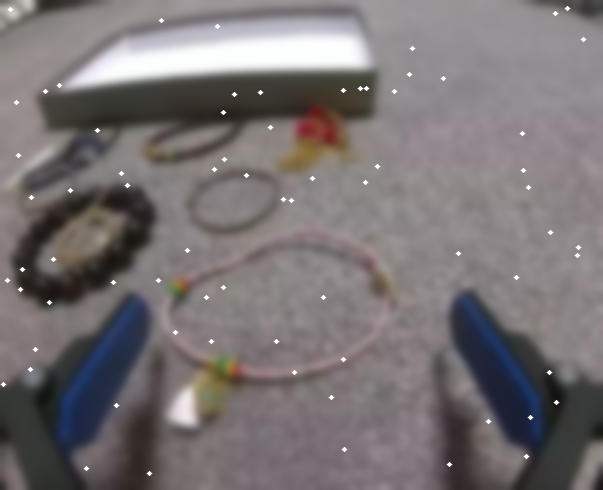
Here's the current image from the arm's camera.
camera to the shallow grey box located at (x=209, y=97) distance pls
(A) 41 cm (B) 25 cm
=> B
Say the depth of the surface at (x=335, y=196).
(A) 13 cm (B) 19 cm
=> B
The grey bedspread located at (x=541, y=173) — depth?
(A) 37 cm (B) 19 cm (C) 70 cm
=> B
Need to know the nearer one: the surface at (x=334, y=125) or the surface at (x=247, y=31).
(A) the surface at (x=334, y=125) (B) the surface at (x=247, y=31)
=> A
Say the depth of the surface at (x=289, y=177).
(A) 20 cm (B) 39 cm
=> A
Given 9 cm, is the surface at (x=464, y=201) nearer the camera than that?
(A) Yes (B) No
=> B
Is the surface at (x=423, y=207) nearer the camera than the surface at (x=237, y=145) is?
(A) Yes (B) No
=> A
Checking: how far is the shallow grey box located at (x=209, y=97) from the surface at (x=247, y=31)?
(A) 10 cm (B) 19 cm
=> B
